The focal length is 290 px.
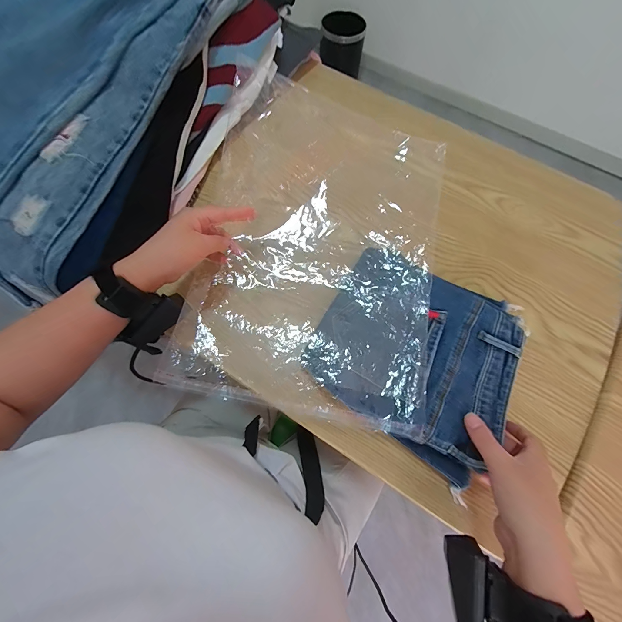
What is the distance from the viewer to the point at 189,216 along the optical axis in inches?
12.70

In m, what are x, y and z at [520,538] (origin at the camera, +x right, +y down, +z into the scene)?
(0.169, 0.184, 0.235)

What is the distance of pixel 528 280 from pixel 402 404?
294 mm

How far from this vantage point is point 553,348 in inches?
15.90

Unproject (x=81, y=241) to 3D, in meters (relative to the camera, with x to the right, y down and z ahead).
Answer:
(-0.316, -0.096, 0.402)

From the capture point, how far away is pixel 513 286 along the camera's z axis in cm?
43.1

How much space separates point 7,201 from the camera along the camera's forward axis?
0.378 meters

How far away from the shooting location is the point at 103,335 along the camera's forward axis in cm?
31.5

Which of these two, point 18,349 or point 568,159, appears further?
point 568,159

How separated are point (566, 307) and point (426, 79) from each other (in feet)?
7.239

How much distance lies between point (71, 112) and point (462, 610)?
2.299 ft

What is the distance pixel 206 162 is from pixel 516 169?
1.764ft

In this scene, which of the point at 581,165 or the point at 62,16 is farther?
the point at 581,165

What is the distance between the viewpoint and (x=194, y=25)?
1.333 ft

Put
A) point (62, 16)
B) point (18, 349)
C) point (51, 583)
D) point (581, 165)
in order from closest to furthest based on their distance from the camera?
point (51, 583) → point (18, 349) → point (62, 16) → point (581, 165)

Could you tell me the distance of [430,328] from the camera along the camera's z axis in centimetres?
35.2

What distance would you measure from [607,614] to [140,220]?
728mm

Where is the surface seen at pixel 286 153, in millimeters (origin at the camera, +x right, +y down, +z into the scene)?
(-43, -278, 514)

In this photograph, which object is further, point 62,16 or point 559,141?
point 559,141

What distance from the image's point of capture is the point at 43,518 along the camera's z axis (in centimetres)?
16.8

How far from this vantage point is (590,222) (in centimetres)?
46.9

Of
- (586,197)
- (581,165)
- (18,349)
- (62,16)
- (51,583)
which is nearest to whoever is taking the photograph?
(51,583)

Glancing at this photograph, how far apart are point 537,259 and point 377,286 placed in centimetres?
27.7
